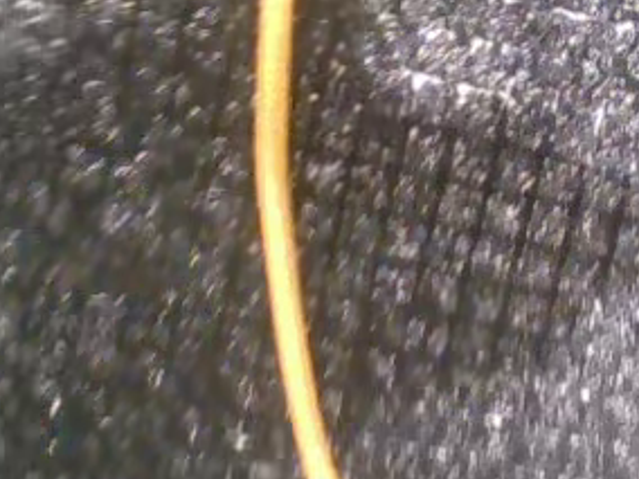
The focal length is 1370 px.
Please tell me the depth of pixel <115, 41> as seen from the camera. 258 mm
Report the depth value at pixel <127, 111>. 260 mm
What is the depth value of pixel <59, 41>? 258 mm
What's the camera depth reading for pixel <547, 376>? 265 mm
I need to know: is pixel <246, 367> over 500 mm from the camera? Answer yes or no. No
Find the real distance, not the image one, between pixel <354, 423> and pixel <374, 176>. 49 mm
